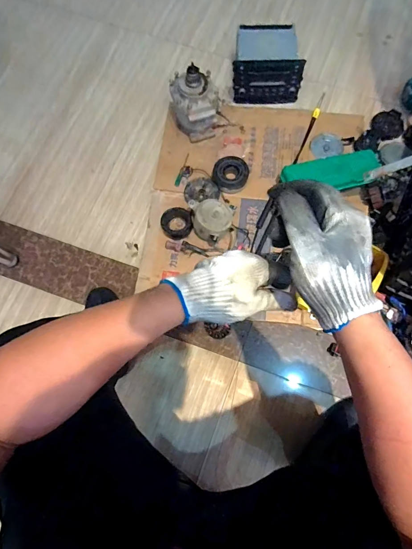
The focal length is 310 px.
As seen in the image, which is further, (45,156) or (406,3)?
(406,3)

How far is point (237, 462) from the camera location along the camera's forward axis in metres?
0.73

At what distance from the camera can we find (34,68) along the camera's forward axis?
1.26 metres

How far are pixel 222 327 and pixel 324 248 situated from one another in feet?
1.89

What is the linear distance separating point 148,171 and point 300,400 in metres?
0.82

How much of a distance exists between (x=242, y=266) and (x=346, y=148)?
872 mm

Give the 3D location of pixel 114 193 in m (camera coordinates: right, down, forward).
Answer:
(-0.276, -0.241, 1.010)

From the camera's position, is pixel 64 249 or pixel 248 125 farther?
pixel 248 125

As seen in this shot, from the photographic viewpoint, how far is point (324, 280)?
25.6 cm

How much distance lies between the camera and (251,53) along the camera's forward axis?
1.01 m

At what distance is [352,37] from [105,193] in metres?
1.04

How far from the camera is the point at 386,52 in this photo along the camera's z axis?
1134 millimetres

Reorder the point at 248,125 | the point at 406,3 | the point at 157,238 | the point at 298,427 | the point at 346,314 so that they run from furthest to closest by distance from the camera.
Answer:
the point at 406,3 → the point at 248,125 → the point at 157,238 → the point at 298,427 → the point at 346,314

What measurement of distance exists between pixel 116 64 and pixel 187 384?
1.15 metres

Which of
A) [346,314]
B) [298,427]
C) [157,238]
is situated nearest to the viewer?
[346,314]

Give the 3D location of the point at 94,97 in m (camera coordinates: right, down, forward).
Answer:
(-0.372, -0.596, 1.161)

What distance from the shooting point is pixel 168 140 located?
3.488 ft

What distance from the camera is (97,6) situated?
134.0 cm

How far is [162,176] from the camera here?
3.300ft

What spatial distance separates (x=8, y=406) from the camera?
0.853 feet

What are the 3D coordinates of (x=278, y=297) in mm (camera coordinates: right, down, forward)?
(85, 27, 353)

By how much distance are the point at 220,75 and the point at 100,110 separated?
0.43 metres

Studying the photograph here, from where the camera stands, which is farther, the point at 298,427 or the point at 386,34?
the point at 386,34
